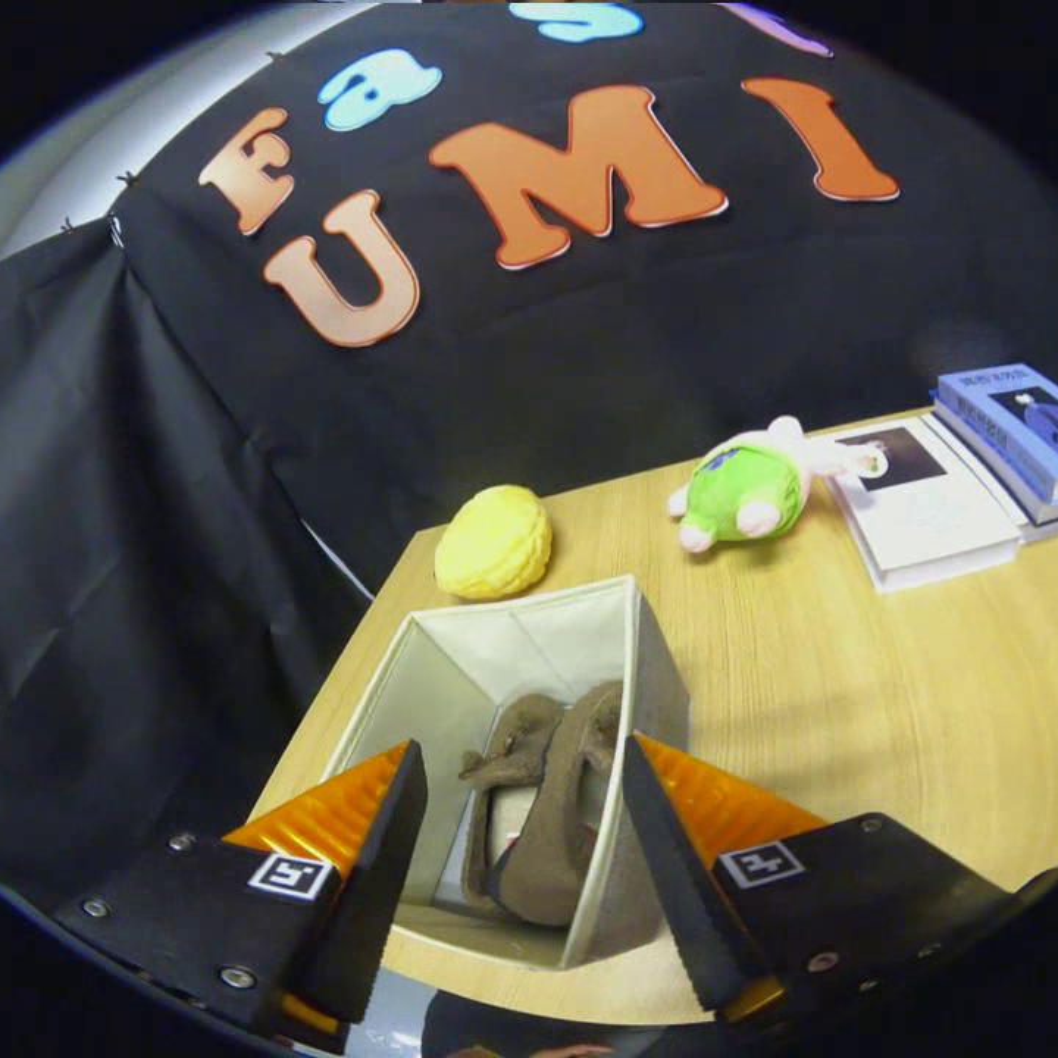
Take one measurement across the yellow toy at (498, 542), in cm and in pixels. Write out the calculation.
True span ~ 14.7 cm
Edges: (440, 542), (551, 542)
Apparent span = 551 - 440 = 111 px
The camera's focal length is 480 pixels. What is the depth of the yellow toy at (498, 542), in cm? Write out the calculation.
Distance = focal length * true span / apparent span = 480 * 14.7 / 111 = 63.6 cm
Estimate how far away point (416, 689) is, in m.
0.36
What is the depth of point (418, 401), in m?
0.83
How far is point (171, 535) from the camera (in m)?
0.78
